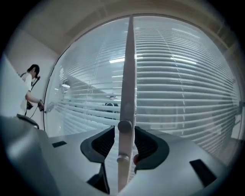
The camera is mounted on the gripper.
Checking: how far is the point at (106, 142) from the point at (138, 139)?
Options: 5.1cm | 10.1cm
Answer:
5.1cm
Estimate how far from the lens the point at (174, 127) is.
Options: 1.0cm | 10.4cm | 4.7cm | 2.2cm
Answer:
10.4cm
What is the distance between the point at (154, 52) and the point at (159, 144), measured point to point?
Options: 22.8cm | 44.9cm
Answer:
22.8cm
Which is nearer to the camera, would you say: the point at (138, 139) or the point at (75, 59)?
Options: the point at (75, 59) | the point at (138, 139)
Answer:
the point at (138, 139)
